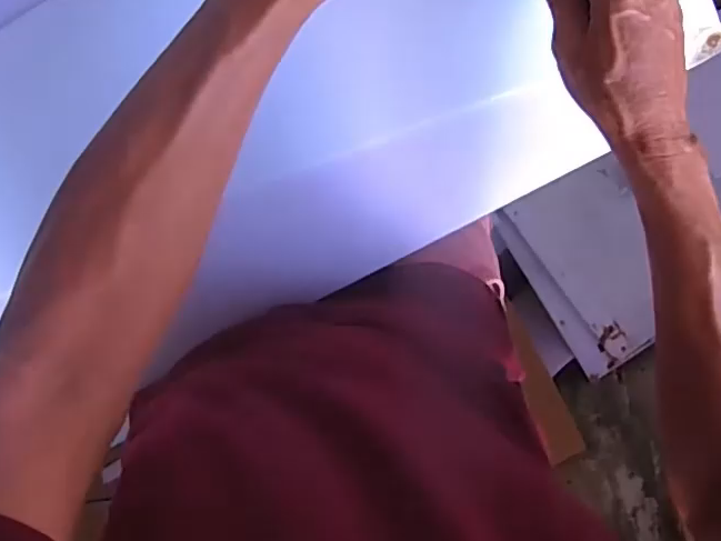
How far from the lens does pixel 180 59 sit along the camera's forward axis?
28.0 centimetres

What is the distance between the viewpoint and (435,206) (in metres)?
0.51

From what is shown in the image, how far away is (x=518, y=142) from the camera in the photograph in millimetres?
501

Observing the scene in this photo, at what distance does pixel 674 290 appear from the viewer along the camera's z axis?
350 millimetres

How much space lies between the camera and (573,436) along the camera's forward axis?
1062 mm

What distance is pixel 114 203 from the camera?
0.868 ft

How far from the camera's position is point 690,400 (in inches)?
13.73

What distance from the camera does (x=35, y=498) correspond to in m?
0.23
